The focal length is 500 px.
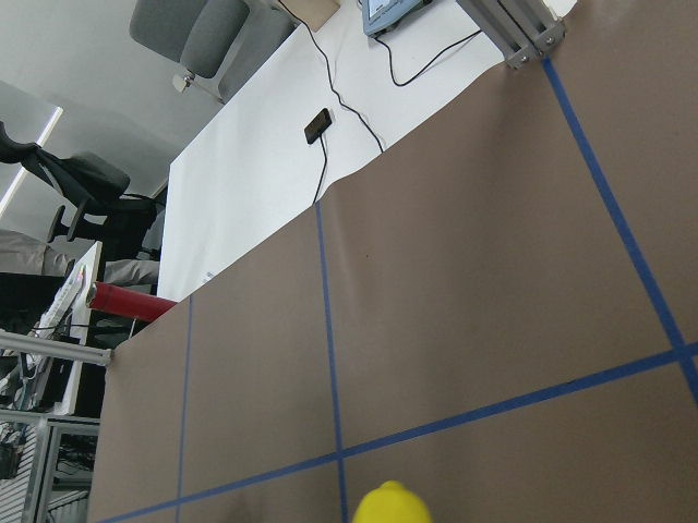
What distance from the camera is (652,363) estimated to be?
42.0cm

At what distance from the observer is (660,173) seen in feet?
1.510

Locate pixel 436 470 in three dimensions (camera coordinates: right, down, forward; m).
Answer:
(0.093, 0.224, 0.534)

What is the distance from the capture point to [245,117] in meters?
1.383

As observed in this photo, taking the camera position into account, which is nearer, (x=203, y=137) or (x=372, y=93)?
(x=372, y=93)

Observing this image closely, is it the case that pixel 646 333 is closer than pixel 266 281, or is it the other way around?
pixel 646 333

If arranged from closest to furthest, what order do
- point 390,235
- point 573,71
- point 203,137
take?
point 573,71
point 390,235
point 203,137

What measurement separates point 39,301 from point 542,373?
6.478 ft

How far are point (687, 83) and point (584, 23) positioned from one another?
0.151 metres

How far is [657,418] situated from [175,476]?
791mm

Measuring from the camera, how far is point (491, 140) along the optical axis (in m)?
0.611

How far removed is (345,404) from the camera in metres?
0.657

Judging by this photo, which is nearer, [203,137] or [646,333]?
[646,333]

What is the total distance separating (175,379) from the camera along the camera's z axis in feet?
3.301

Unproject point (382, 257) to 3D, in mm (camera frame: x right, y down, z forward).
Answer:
(45, -3, 687)

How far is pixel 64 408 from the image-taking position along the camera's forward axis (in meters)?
1.711

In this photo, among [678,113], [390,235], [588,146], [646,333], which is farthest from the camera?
[390,235]

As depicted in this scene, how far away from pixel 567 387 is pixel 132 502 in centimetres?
88.7

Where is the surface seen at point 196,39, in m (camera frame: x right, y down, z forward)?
(-0.696, -1.006, 2.296)

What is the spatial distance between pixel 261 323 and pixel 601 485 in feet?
1.858

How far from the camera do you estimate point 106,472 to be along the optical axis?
43.50 inches

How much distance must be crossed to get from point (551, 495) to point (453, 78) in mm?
651

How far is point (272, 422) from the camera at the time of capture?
752 mm
